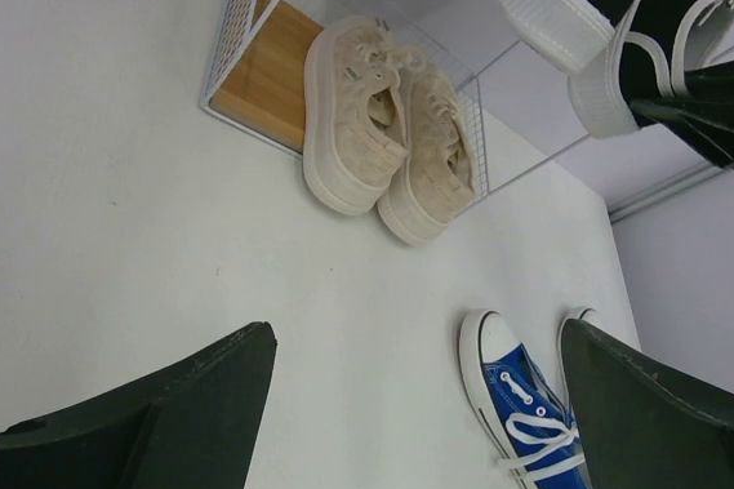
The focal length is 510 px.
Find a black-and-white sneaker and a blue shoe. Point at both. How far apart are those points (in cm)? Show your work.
Black-and-white sneaker: at (565, 4), depth ≈ 28.2 cm
Blue shoe: at (533, 432), depth ≈ 51.1 cm
Offset across the image ≈ 31.8 cm
Depth offset = 51.1 - 28.2 = 22.9 cm
Total distance = √(offset across the image² + depth offset²) = √(31.8² + 22.9²) = 39.2 cm
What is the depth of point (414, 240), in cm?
53.1
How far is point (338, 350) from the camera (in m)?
0.444
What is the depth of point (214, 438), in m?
0.107
